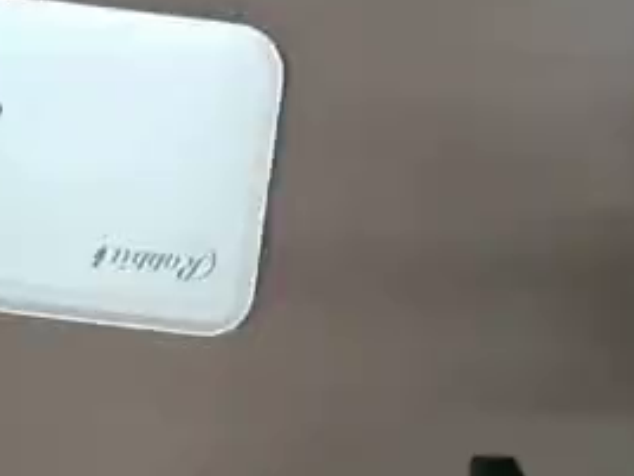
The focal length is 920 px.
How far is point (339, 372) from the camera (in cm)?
67.5
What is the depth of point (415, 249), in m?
0.660
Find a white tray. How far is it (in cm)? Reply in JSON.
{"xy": [62, 159], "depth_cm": 64.2}
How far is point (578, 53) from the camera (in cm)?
63.8
